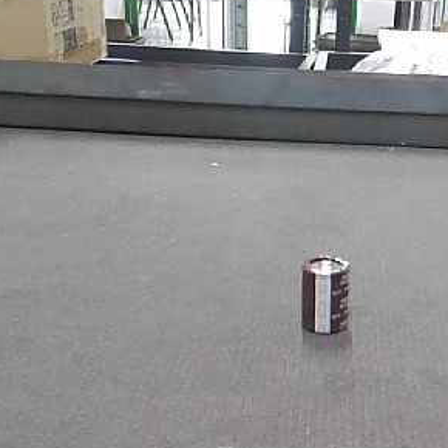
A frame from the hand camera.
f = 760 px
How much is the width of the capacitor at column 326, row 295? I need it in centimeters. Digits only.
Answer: 2.9
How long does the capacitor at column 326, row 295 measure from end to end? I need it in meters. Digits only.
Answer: 0.049
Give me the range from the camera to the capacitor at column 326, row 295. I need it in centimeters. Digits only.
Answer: 47.2
